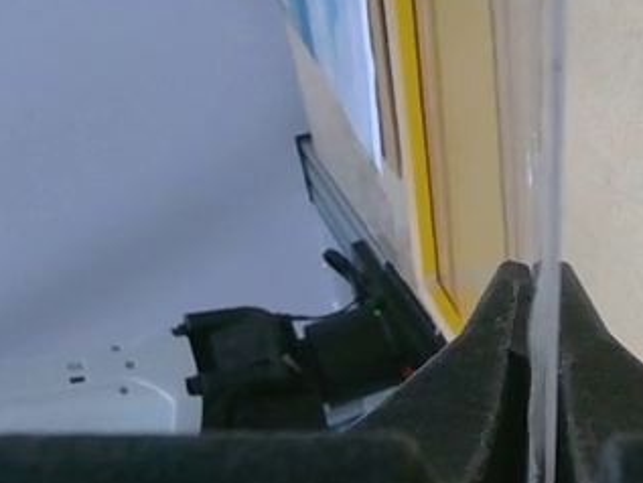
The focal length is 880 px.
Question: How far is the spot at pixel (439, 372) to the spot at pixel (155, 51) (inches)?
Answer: 29.3 inches

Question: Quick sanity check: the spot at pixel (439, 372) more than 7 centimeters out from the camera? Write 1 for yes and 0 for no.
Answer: 1

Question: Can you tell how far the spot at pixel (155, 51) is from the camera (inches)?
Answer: 31.5 inches

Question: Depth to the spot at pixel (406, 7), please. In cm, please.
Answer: 38.4 centimeters

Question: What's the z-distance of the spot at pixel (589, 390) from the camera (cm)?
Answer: 8.5 centimeters

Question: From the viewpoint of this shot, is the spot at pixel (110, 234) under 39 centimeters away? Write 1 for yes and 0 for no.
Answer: 0

